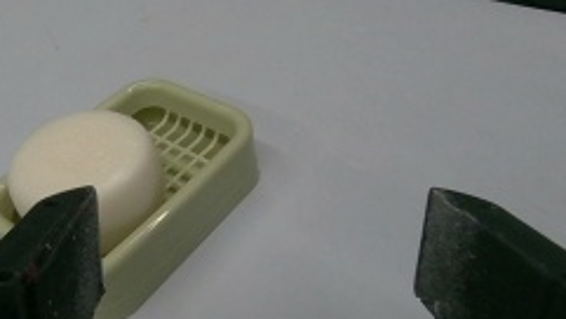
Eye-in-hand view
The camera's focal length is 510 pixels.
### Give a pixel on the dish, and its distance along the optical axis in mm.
x=214, y=172, 228 mm

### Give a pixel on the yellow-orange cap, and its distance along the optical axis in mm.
Not found

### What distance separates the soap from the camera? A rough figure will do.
202 mm

